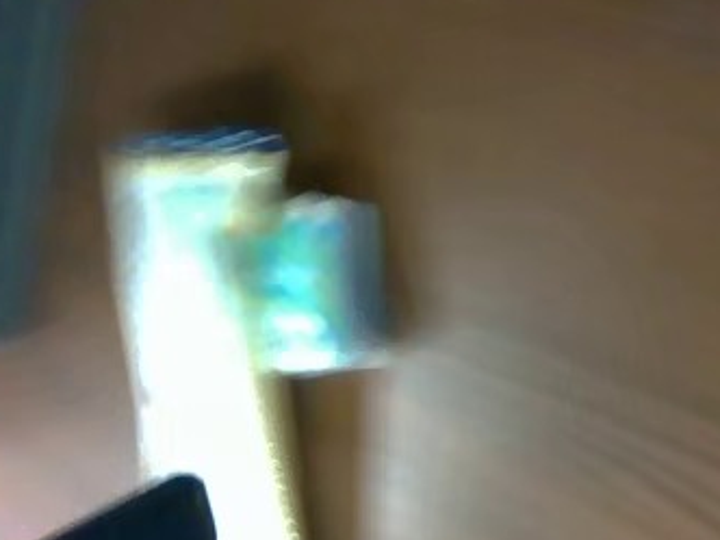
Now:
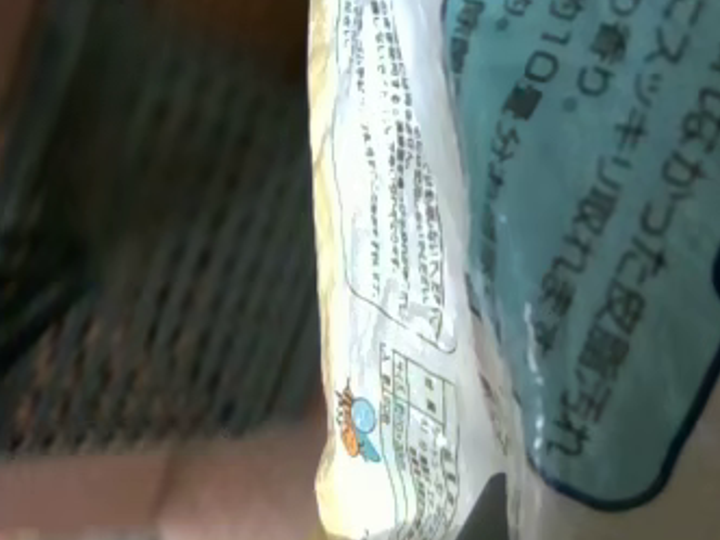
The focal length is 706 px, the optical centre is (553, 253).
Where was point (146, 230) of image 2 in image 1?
out of view
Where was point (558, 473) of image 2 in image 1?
moved
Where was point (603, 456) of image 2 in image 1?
moved
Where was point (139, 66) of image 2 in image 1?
out of view
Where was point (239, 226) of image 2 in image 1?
out of view
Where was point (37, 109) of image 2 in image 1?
out of view
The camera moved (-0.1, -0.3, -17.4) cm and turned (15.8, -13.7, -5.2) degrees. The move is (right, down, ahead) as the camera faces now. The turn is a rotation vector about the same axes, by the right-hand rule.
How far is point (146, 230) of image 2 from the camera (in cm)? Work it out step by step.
Same point in image 1: out of view, so can't triangulate
Depth: about 57.4 cm
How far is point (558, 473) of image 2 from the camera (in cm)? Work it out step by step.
Same point in image 1: it moved, so can't triangulate
Depth: about 7.0 cm
